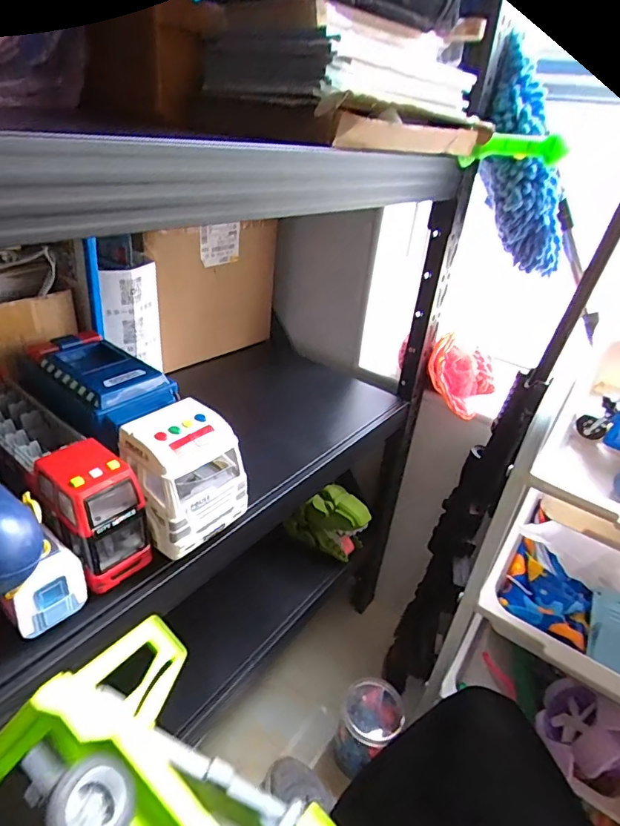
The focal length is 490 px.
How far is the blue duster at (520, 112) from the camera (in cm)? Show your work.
Endpoints: (506, 34), (545, 275)
Physical size ≈ 32.6 cm
Apparent size = √((545 − 506)² + (275 − 34)²) = 244 px
Depth = focal length × physical size / apparent size = 490 × 32.6 / 244 = 65.5 cm
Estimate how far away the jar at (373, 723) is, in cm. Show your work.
Endpoints: (333, 758), (398, 694)
Physical size ≈ 15.3 cm
Apparent size = √((398 − 333)² + (758 − 694)²) = 91 px
Depth = focal length × physical size / apparent size = 490 × 15.3 / 91 = 82.4 cm
